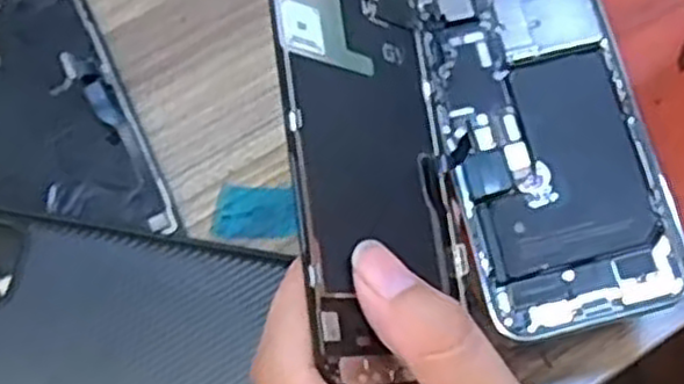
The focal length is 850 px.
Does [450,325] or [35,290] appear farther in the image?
[35,290]

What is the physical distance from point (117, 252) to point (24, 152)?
0.063 metres

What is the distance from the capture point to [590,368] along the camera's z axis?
31.0cm

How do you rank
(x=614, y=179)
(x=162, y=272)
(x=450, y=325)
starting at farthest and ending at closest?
1. (x=162, y=272)
2. (x=614, y=179)
3. (x=450, y=325)

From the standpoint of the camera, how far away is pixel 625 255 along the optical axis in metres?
0.277

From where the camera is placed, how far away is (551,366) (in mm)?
309

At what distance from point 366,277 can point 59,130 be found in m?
0.188

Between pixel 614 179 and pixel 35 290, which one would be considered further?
pixel 35 290

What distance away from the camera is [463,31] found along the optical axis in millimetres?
315

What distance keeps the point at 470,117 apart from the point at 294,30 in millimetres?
77

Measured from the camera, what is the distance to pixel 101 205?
1.167 ft

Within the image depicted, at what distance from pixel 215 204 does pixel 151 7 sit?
10.1cm

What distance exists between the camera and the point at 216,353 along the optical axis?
325 millimetres

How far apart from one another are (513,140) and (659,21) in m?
0.080

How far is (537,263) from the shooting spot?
11.02 inches

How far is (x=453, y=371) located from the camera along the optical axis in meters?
0.229

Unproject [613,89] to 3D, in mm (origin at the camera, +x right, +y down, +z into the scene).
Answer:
(99, -37, 299)

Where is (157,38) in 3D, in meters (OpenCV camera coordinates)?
(-0.078, -0.066, 0.389)

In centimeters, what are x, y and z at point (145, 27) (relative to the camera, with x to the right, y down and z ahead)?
(-8.3, -7.1, 39.1)

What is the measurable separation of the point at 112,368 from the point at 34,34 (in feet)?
0.510

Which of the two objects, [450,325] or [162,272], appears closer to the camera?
[450,325]

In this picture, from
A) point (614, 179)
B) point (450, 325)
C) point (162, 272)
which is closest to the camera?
point (450, 325)

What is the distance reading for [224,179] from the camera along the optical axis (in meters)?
0.357
